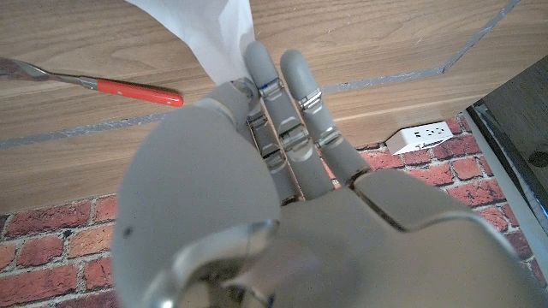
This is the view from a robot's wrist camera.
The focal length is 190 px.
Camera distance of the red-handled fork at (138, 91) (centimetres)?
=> 22.7 centimetres
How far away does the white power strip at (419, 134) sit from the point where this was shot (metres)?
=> 0.526 metres
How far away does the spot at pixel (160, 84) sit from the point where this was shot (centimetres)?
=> 23.8 centimetres
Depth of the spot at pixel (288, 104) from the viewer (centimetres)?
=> 11.6 centimetres
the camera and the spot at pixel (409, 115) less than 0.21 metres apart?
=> No
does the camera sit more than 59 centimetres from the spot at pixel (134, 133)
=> No
